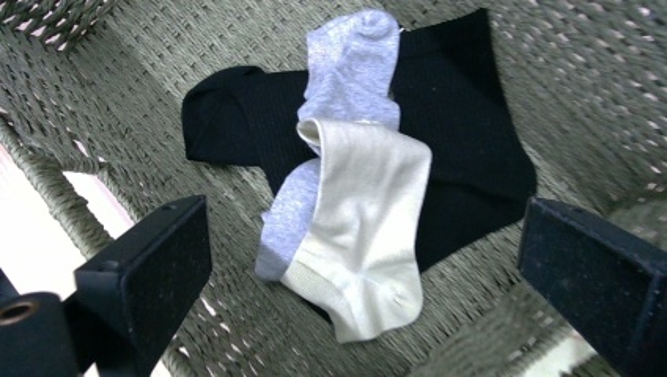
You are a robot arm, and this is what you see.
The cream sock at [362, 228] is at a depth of 20.9 centimeters.
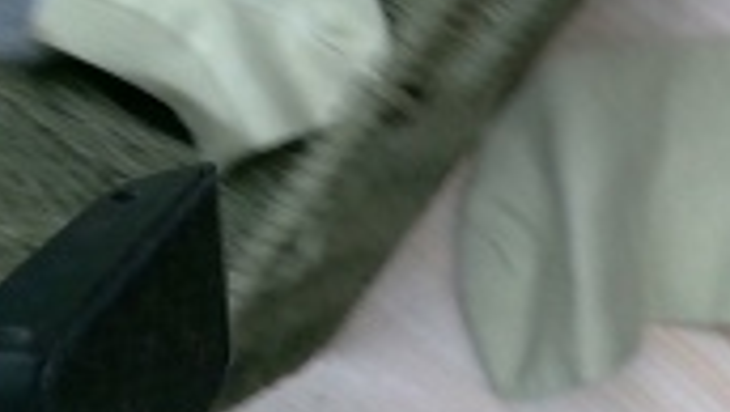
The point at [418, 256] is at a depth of 26.9 centimeters.
